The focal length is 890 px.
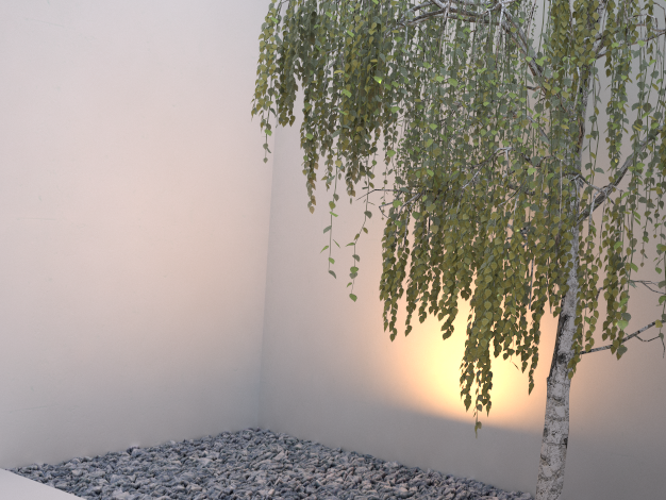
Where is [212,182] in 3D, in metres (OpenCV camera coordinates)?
(-0.63, -0.36, 5.15)

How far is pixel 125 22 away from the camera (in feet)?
15.6

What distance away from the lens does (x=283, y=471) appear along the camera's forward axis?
14.5ft

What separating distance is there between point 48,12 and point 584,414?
3047 mm

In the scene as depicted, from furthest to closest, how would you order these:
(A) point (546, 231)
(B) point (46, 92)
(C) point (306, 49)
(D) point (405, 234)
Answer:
(B) point (46, 92) → (C) point (306, 49) → (D) point (405, 234) → (A) point (546, 231)

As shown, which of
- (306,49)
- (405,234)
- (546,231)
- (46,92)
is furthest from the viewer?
(46,92)

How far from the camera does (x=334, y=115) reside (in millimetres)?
3118

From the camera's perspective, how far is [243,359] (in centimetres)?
536

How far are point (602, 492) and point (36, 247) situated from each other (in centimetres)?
283

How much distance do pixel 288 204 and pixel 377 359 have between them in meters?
1.09

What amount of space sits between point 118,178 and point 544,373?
2314 millimetres

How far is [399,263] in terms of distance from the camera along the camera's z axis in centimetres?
280

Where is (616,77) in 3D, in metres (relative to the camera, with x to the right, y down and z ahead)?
(0.77, -0.49, 2.43)

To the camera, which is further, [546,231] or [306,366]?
[306,366]

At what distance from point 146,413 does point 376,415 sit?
1.18 m

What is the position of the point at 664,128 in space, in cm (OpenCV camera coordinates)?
(95, -36, 252)

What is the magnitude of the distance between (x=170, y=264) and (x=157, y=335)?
0.38 m

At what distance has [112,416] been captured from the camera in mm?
4811

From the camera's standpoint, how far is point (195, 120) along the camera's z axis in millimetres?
5055

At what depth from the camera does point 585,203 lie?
251 cm

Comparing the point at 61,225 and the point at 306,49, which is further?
the point at 61,225

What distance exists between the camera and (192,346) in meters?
5.12
